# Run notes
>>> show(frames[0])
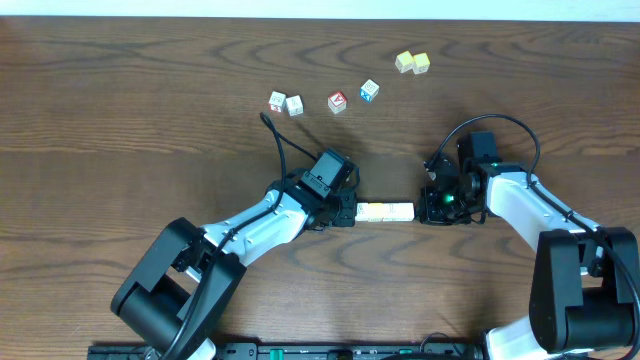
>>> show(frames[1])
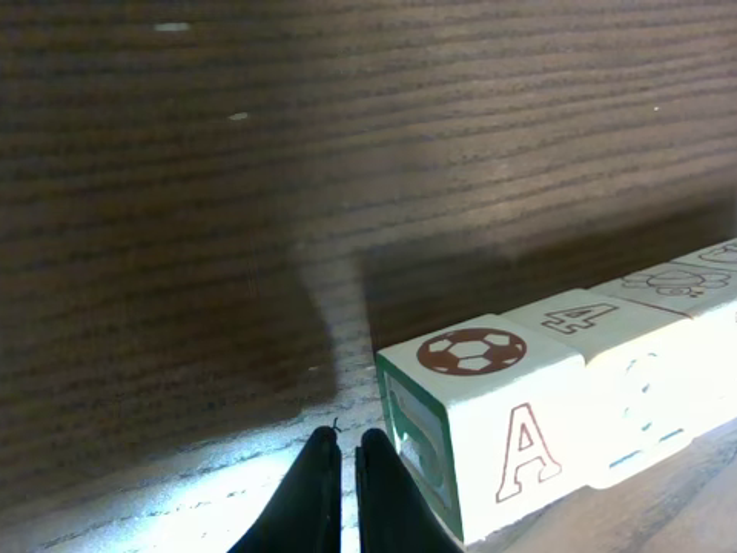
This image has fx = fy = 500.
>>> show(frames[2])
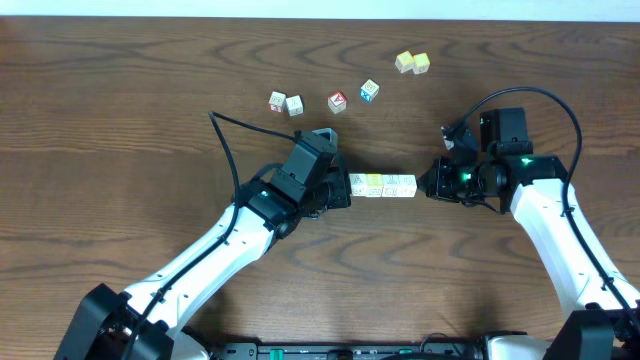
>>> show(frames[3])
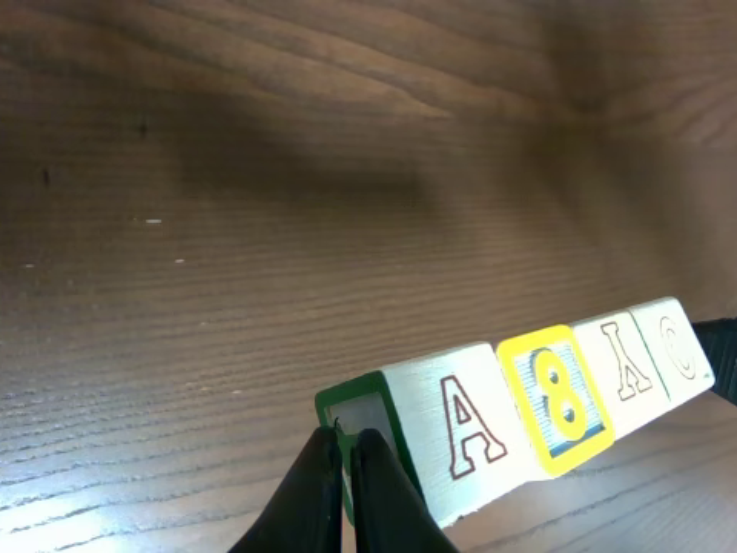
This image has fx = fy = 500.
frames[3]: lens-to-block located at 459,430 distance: 94 mm
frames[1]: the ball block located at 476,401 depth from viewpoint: 84 mm
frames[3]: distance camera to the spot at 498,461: 97 mm
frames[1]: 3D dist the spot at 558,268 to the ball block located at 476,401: 56 mm
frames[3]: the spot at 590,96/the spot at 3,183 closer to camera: the spot at 3,183
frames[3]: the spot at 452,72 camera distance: 276 mm
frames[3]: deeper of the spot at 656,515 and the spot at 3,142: the spot at 656,515
